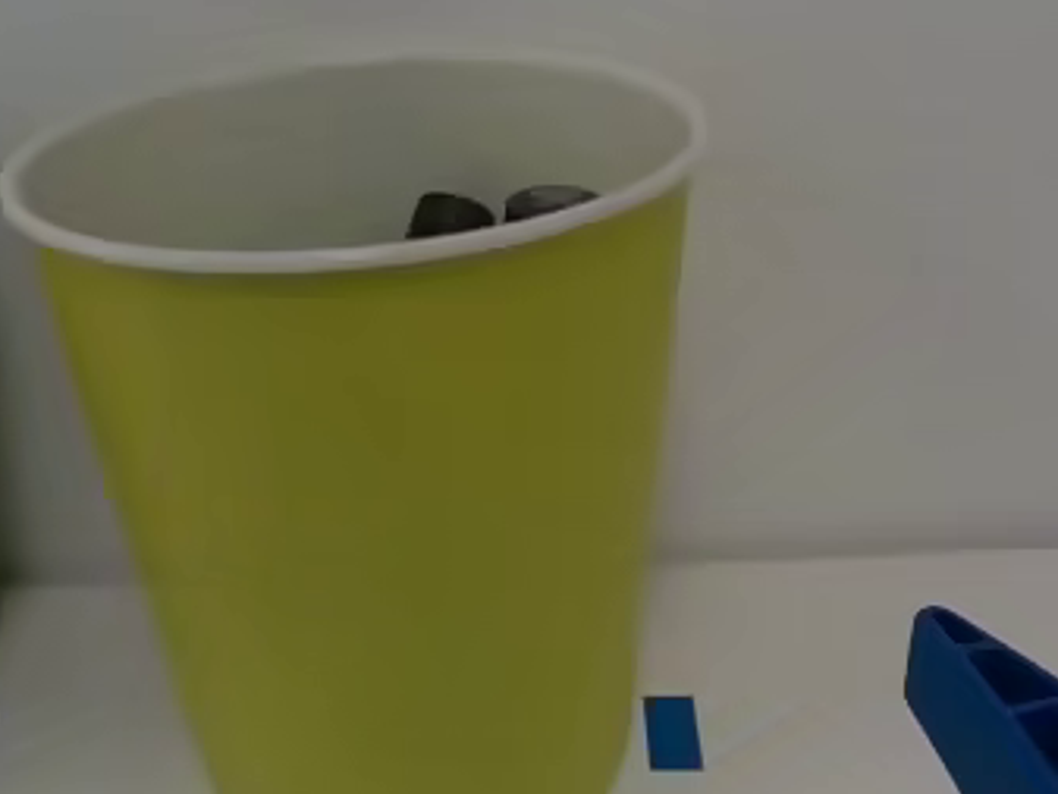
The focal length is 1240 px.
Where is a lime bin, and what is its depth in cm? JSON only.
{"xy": [381, 553], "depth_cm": 32.1}
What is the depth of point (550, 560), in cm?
34.0
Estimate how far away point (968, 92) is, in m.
0.457
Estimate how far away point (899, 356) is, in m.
0.506
